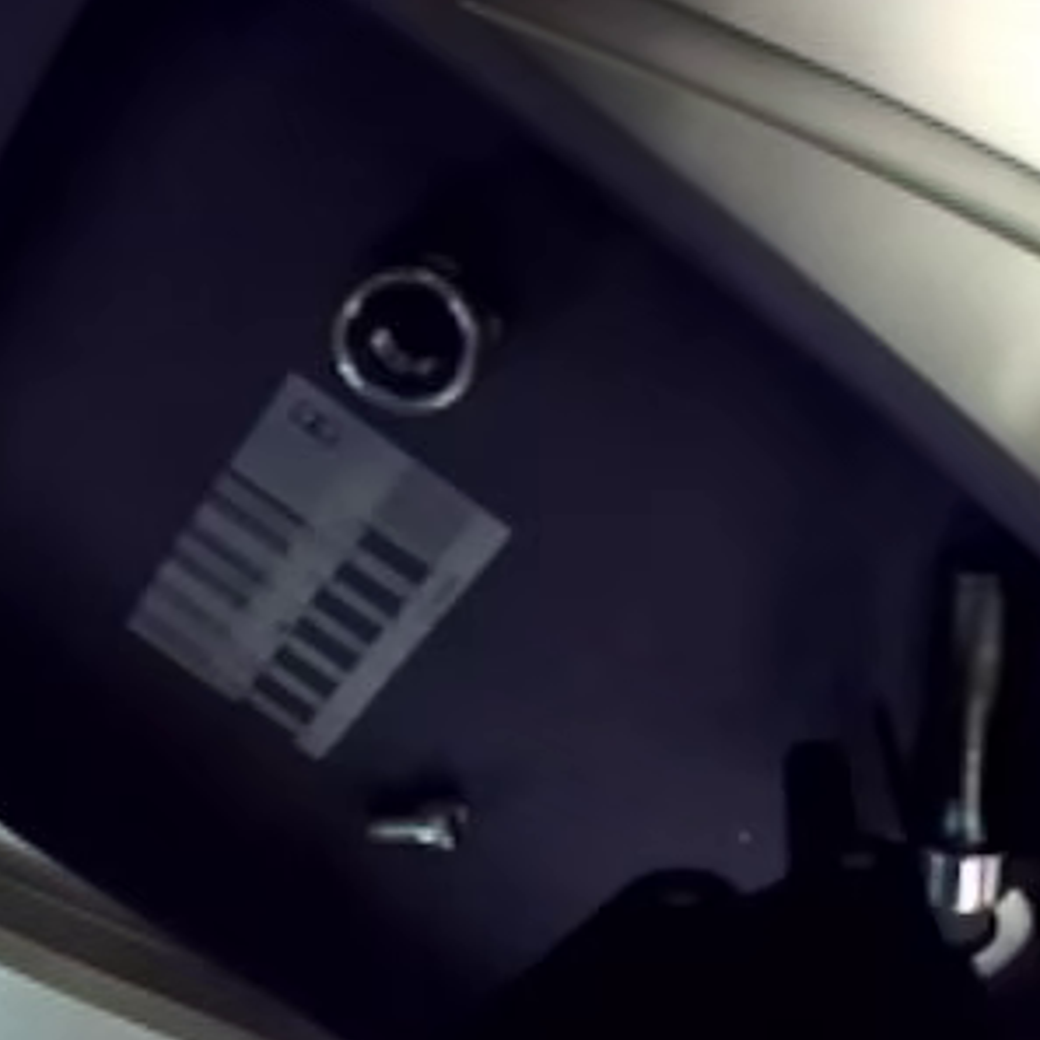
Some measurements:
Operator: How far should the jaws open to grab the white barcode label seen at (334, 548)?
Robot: About 36mm
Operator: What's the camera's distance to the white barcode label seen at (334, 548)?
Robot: About 176mm
